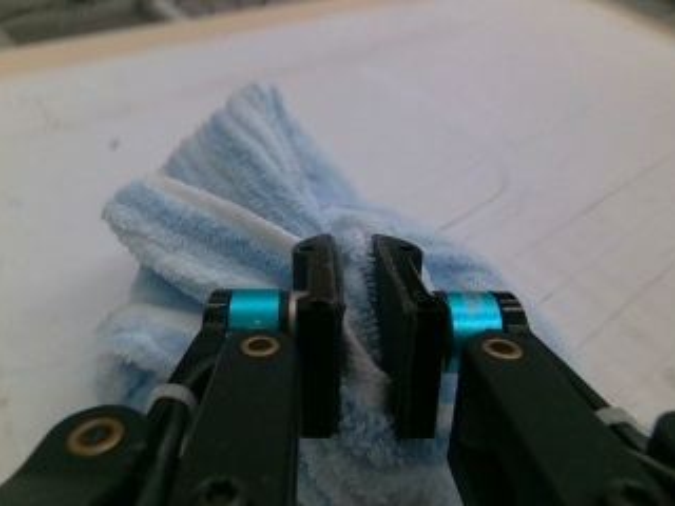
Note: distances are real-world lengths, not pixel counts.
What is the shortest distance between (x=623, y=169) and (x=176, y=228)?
286 mm

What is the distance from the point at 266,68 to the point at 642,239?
25.5 centimetres

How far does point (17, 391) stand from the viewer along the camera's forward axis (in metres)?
0.148

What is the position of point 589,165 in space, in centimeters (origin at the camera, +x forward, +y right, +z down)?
(30.0, 15.9, -5.6)

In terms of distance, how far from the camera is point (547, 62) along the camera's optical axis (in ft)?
1.305

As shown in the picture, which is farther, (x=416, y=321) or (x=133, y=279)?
(x=133, y=279)

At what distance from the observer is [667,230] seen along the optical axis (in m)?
0.267

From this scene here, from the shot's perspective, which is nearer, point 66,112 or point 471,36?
point 66,112

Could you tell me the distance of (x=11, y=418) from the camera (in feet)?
0.467

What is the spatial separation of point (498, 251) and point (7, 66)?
12.35 inches

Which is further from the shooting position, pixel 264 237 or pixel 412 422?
pixel 264 237

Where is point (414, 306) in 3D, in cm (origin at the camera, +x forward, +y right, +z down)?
(8.4, 1.4, 1.0)

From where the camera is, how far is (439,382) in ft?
0.280

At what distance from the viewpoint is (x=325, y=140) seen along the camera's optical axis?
27.2cm

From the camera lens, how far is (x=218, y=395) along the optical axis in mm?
59

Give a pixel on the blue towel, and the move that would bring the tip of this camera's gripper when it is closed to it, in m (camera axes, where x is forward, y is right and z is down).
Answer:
(262, 199), offset (0.045, -0.028, -0.026)

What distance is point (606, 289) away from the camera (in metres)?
0.227

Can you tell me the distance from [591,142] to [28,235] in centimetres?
33.9
